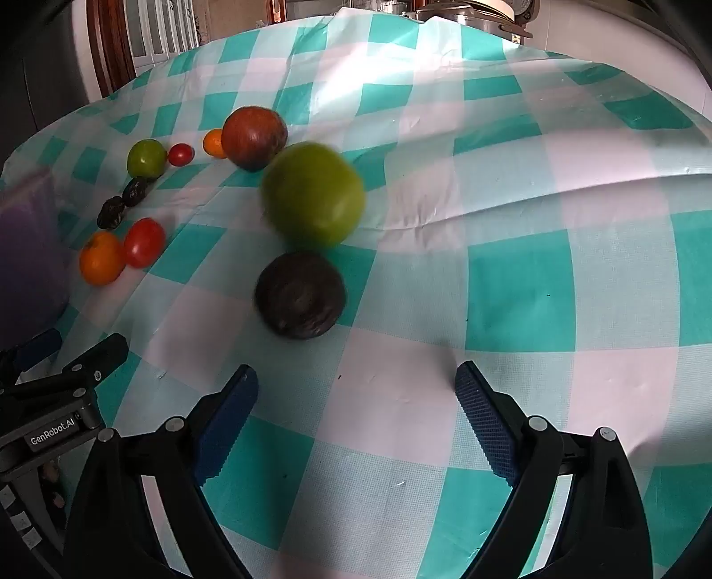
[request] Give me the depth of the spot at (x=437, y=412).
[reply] It's roughly 10.8 cm from the lens.
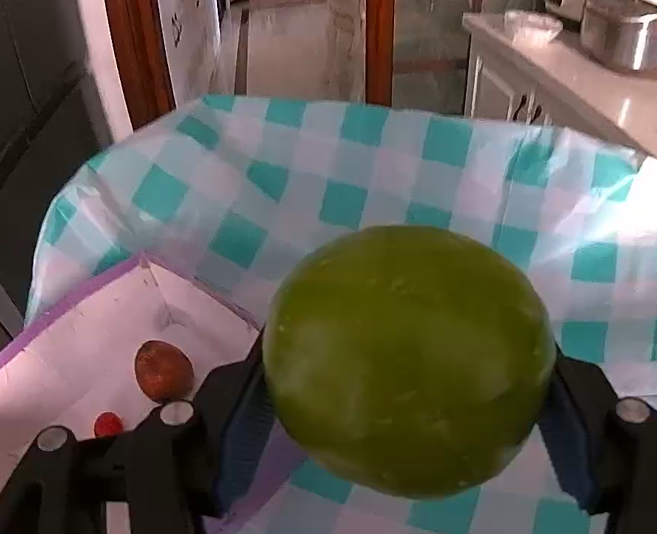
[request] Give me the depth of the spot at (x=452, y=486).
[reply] It's roughly 7.9 cm from the lens.
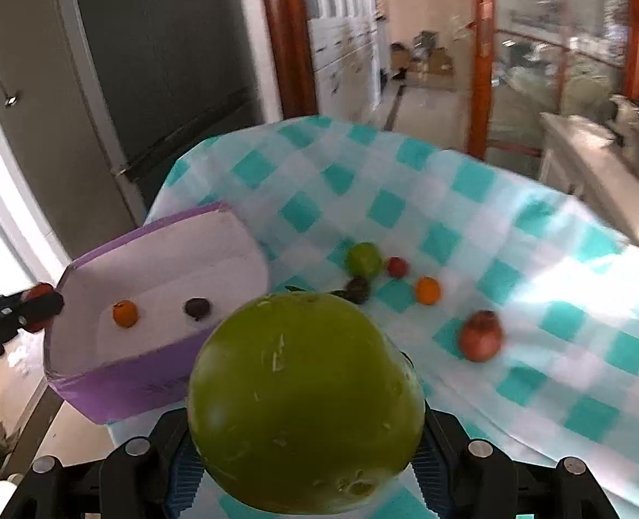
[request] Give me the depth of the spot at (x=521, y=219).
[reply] It's roughly 43.0 cm from the lens.
